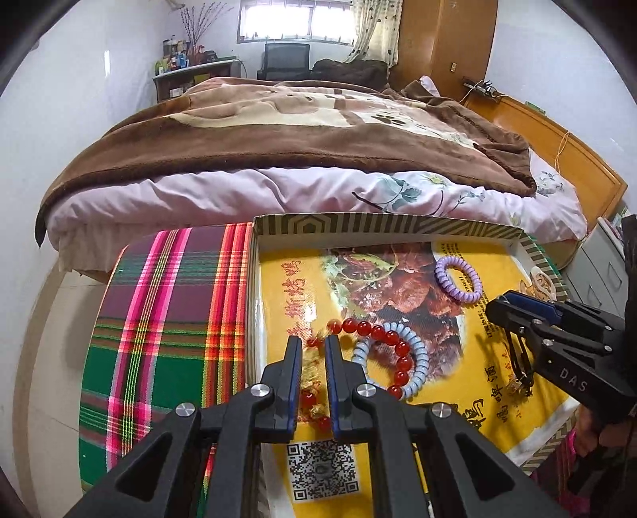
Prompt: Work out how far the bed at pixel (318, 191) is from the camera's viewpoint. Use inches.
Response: around 14.9 inches

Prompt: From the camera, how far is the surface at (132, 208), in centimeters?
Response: around 31.8 centimeters

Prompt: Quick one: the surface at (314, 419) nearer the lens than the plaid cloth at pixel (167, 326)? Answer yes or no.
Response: yes

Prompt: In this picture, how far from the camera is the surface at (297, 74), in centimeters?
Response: around 166.9 centimeters

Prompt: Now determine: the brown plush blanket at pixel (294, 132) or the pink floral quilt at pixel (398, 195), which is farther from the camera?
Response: the brown plush blanket

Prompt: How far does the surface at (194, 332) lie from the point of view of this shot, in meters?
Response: around 0.155 meters

